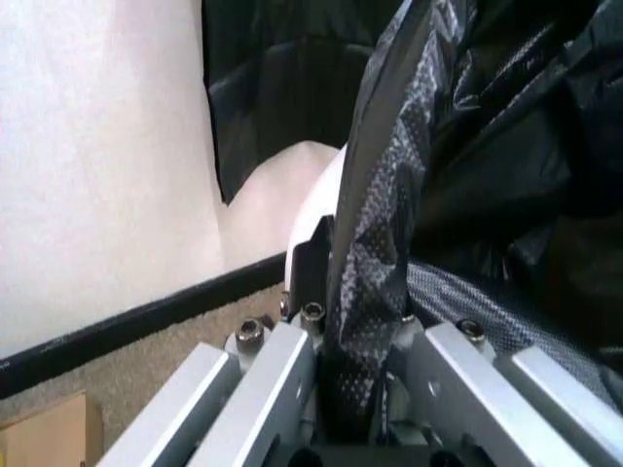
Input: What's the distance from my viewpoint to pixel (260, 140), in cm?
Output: roughly 40.6 centimeters
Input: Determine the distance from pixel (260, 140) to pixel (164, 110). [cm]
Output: roughly 11.4 centimeters
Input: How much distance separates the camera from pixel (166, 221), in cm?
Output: roughly 43.7 centimeters
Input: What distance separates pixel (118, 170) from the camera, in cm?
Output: roughly 37.0 centimeters
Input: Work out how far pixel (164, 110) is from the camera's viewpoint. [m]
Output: roughly 0.363 meters
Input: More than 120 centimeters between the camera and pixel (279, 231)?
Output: no
